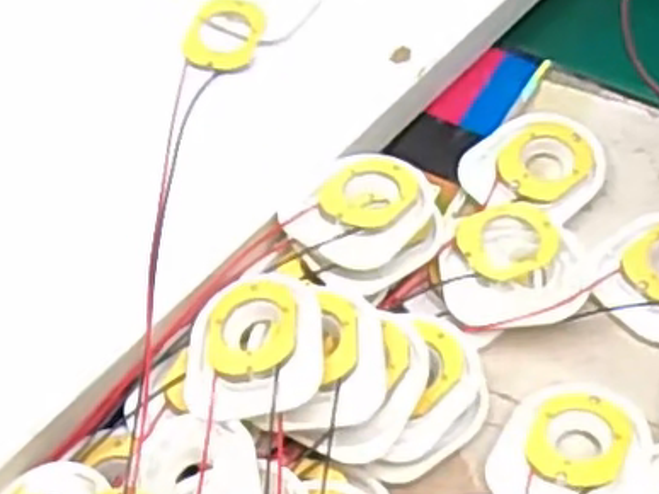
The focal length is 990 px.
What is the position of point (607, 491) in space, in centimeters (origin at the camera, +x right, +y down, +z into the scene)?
(9.2, 8.1, 33.3)

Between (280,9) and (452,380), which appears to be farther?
(280,9)

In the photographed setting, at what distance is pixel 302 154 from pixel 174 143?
0.052 metres

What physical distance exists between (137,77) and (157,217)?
0.075m

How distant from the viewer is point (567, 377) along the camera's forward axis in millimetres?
376

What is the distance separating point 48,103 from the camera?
0.418 meters

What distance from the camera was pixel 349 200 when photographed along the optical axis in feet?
1.266

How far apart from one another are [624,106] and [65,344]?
25.9 centimetres

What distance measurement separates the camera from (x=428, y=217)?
386 mm

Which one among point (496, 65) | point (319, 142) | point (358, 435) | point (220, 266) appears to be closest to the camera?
point (358, 435)

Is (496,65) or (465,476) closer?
(465,476)

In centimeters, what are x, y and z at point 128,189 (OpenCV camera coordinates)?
(-7.9, -2.2, 39.0)

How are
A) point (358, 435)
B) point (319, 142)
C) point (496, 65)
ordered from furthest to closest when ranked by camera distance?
point (496, 65) > point (319, 142) > point (358, 435)

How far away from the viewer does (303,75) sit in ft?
1.404

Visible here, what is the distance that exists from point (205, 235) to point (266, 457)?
9.5cm

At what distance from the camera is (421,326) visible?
14.24 inches

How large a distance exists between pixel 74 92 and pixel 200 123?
0.189 ft

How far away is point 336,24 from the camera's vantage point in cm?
44.3

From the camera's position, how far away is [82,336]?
0.354 m

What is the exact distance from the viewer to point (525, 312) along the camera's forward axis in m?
0.381

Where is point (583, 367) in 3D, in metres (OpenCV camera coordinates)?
(0.096, 0.045, 0.378)

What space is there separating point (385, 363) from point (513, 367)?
2.49 inches

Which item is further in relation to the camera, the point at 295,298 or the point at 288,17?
the point at 288,17
